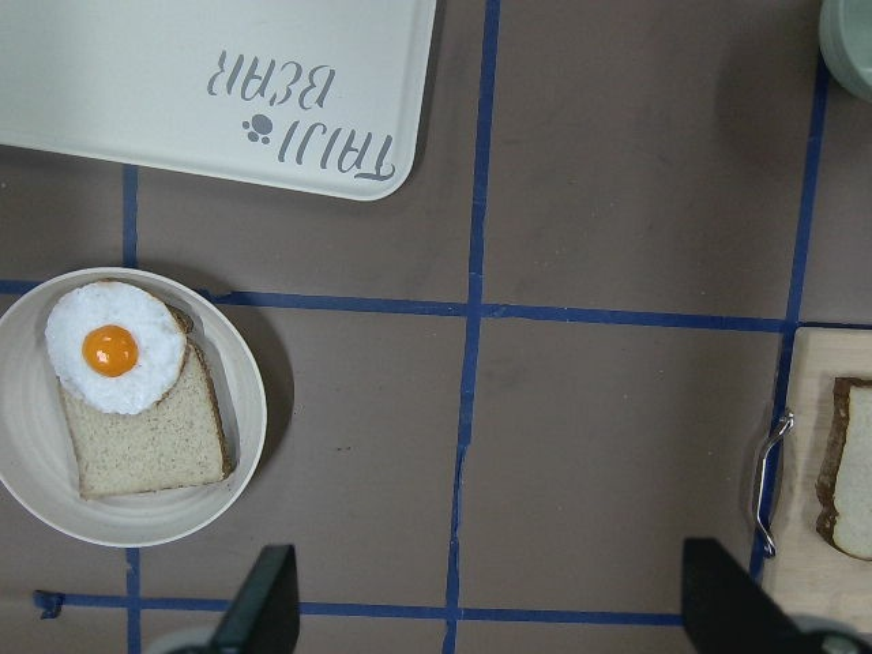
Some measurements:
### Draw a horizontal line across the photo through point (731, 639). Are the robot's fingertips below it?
No.

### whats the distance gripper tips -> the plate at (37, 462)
42.7 centimeters.

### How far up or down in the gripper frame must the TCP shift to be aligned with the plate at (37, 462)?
7.3 centimeters down.

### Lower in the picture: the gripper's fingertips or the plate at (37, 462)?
The gripper's fingertips.

